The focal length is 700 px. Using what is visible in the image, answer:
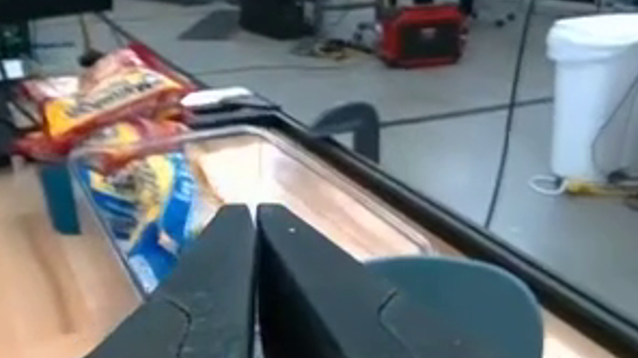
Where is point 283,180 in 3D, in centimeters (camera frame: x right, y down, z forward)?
(-3.8, 0.1, 71.5)

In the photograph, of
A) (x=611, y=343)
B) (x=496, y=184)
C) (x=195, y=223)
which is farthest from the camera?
(x=496, y=184)

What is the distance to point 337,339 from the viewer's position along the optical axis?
69 millimetres

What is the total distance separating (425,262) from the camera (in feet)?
1.108

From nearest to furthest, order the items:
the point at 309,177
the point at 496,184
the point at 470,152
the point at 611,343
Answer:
the point at 611,343 → the point at 309,177 → the point at 496,184 → the point at 470,152

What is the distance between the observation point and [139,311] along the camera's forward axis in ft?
0.226

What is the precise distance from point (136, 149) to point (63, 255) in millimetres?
119

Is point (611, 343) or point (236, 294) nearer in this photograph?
point (236, 294)

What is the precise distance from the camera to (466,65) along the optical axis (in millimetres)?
4477

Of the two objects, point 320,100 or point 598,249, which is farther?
point 320,100

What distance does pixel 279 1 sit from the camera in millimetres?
4997

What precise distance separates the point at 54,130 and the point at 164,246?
0.221 m

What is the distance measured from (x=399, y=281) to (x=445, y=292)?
2.1 centimetres

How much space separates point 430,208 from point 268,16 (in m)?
4.646

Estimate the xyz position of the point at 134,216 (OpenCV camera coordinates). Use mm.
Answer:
(-118, 24, 438)

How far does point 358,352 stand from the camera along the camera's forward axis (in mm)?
66

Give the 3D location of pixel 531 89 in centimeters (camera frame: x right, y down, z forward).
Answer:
(111.9, -49.3, 399.4)

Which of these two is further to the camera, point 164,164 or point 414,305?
point 164,164

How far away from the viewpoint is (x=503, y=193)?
2.725 meters

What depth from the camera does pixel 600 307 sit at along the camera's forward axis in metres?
0.513

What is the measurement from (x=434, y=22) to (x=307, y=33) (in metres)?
1.058

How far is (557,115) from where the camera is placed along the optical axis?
2841 mm

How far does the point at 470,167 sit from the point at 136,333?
2953 mm
